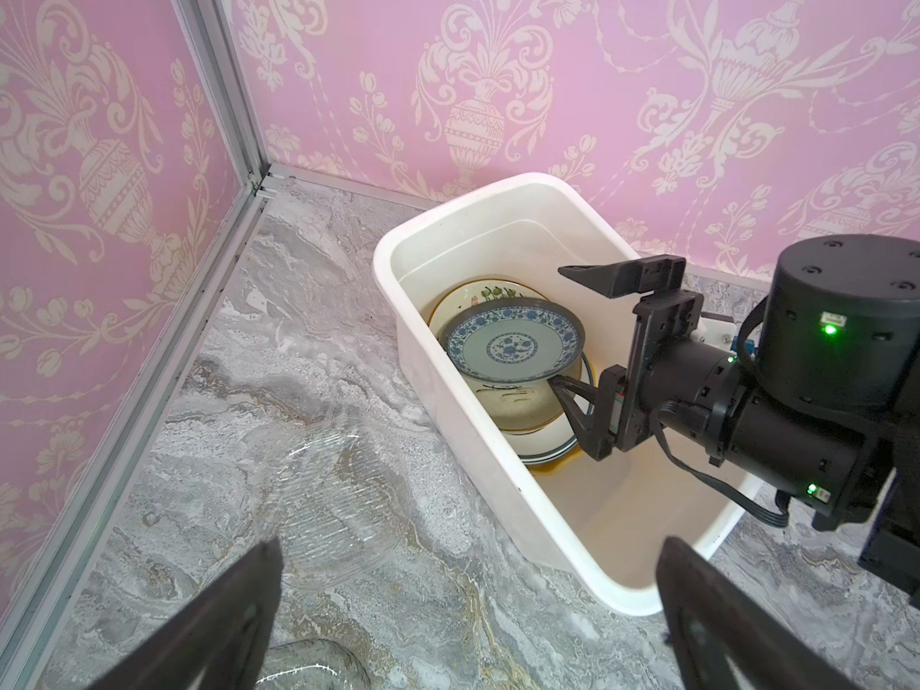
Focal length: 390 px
do i go right to grab the blue-patterned plate at pixel 513,347?
(A) No (B) Yes
Answer: (B)
With depth held fixed, what translation aligns the gripper with the white plastic bin at pixel 460,203?
(A) 4 millimeters left, 30 millimeters down (B) 4 millimeters left, 30 millimeters up
Answer: (B)
What is the forward (approach-axis) distance from the jaw tips to the white plastic bin at pixel 460,203?
(A) 224 millimeters (B) 321 millimeters
Answer: (B)
What's the remaining forward stroke to the blue-patterned plate at pixel 513,347?
(A) 1392 millimeters (B) 2852 millimeters (C) 679 millimeters (D) 331 millimeters
Answer: (D)
